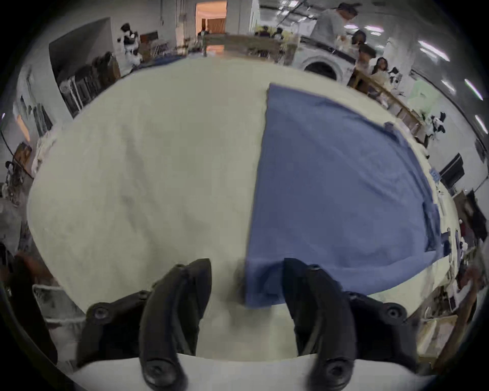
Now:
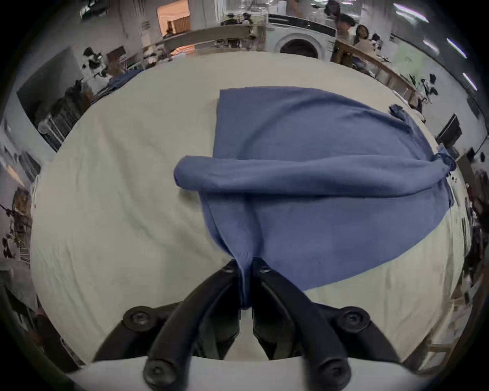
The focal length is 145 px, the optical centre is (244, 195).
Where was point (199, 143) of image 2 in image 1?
[261, 105]
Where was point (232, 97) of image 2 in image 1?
[278, 90]
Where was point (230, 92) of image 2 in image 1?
[277, 86]
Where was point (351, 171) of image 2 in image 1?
[348, 141]
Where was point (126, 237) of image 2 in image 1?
[207, 135]
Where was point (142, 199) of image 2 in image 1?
[223, 119]
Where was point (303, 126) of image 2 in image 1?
[321, 116]
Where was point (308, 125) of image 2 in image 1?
[324, 116]
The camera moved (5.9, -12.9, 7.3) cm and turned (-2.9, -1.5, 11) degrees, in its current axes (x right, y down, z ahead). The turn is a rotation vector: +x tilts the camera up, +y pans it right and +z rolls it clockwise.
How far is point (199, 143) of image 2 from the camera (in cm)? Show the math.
Same point in image 1: (261, 105)
Lens distortion: too large to triangulate
Depth ≈ 16.4 cm
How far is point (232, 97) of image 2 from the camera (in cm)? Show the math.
Same point in image 1: (278, 90)
Lens distortion: too large to triangulate
Depth ≈ 20.0 cm
